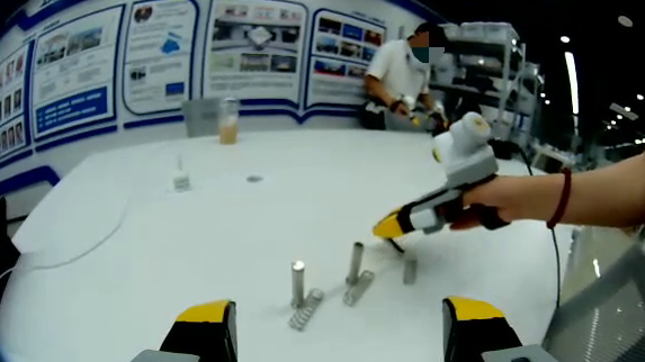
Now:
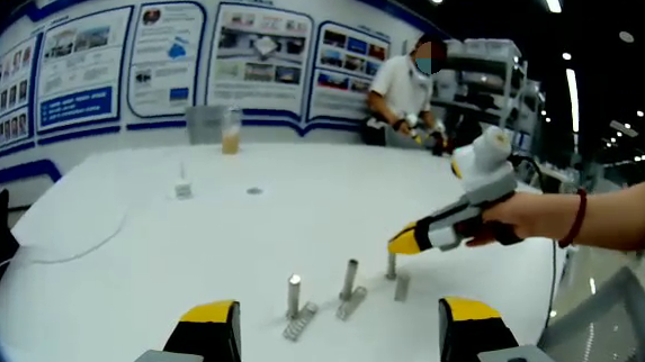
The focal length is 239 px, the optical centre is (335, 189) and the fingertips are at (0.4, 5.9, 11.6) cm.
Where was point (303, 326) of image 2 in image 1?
[309, 314]
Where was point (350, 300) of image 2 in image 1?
[357, 285]
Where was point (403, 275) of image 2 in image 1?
[410, 257]
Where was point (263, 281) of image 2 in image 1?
[264, 272]
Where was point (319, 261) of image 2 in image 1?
[320, 246]
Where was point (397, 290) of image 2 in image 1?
[406, 273]
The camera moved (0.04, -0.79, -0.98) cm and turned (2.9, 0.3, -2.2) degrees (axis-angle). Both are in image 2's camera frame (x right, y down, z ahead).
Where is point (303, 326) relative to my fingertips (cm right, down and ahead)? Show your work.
In image 1: (309, 314)
Lens distortion: too large to triangulate
Depth by eye ≈ 22.8 cm
Right of the camera ≈ -3.5 cm
Down from the camera ≈ 14.8 cm
From the fingertips = (right, down, depth) - fingertips = (-3.5, 14.8, 22.8) - (0.4, 5.9, 11.6) = (-3.9, 8.9, 11.2) cm
Between the fingers? no
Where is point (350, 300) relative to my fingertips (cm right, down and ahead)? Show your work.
In image 1: (357, 285)
Lens distortion: small
Without the rotation = (357, 285) rotated by (-2.9, -0.3, 2.2) degrees = (352, 300)
Disparity in x = 352 - 350 = 2 px, too small to triangulate
Depth by eye ≈ 27.2 cm
Right of the camera ≈ 1.8 cm
Down from the camera ≈ 13.7 cm
From the fingertips = (right, down, depth) - fingertips = (1.8, 13.7, 27.2) - (0.4, 5.9, 11.6) = (1.4, 7.8, 15.6) cm
Between the fingers? no
